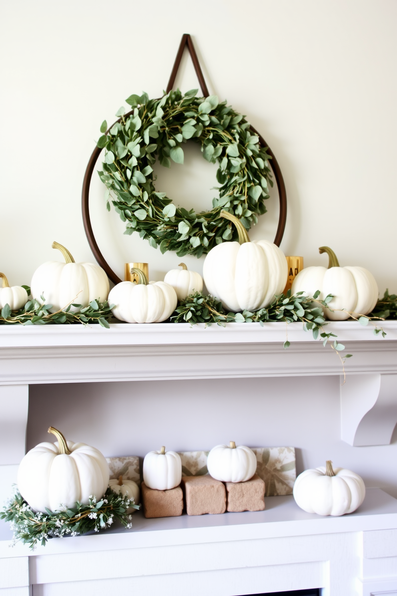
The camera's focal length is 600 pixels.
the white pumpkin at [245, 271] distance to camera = 1.40 m
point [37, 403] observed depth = 1.56 m
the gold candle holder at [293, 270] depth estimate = 1.58 m
